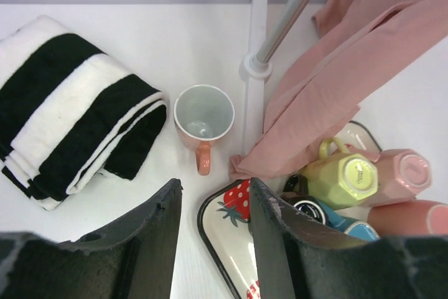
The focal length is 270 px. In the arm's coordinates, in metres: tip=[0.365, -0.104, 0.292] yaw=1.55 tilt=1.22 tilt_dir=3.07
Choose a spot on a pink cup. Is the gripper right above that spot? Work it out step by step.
Pink cup: at (414, 217)
Where the gripper would land: (190, 222)
Error right in the picture ≈ 0.308 m
Error up in the picture ≈ 0.001 m
Picture right, in the arm's axes = (cos(yaw), sin(yaw)) = (cos(1.55), sin(1.55)) = (0.021, 1.000)
Picture up, in the arm's axes = (-sin(yaw), cos(yaw)) = (-1.000, 0.021)
Move = error right × picture right + error up × picture up = 0.308 × (0.021, 1.000) + 0.001 × (-1.000, 0.021) = (0.005, 0.308) m
New position = tip + move = (0.365, -0.104) + (0.005, 0.308) = (0.370, 0.204) m
Length of the move = √(0.005² + 0.308²) = 0.308 m
Lined up (within 0.02 m)? 0.308 ≥ 0.02, so no
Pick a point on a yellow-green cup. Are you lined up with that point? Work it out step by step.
Yellow-green cup: at (341, 174)
Where the gripper would land: (190, 222)
Error right in the picture ≈ 0.187 m
Error up in the picture ≈ 0.053 m
Picture right, in the arm's axes = (cos(yaw), sin(yaw)) = (cos(1.55), sin(1.55)) = (0.021, 1.000)
Picture up, in the arm's axes = (-sin(yaw), cos(yaw)) = (-1.000, 0.021)
Move = error right × picture right + error up × picture up = 0.187 × (0.021, 1.000) + 0.053 × (-1.000, 0.021) = (-0.049, 0.188) m
New position = tip + move = (0.365, -0.104) + (-0.049, 0.188) = (0.316, 0.084) m
Length of the move = √((-0.049)² + 0.188²) = 0.194 m
Lined up (within 0.02 m)? 0.194 ≥ 0.02, so no
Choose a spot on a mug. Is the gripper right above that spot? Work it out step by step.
Mug: at (203, 107)
Where the gripper would land: (190, 222)
Error right in the picture ≈ 0.012 m
Error up in the picture ≈ 0.162 m
Picture right, in the arm's axes = (cos(yaw), sin(yaw)) = (cos(1.55), sin(1.55)) = (0.021, 1.000)
Picture up, in the arm's axes = (-sin(yaw), cos(yaw)) = (-1.000, 0.021)
Move = error right × picture right + error up × picture up = 0.012 × (0.021, 1.000) + 0.162 × (-1.000, 0.021) = (-0.162, 0.015) m
New position = tip + move = (0.365, -0.104) + (-0.162, 0.015) = (0.203, -0.089) m
Length of the move = √((-0.162)² + 0.015²) = 0.163 m
Lined up (within 0.02 m)? 0.163 ≥ 0.02, so no
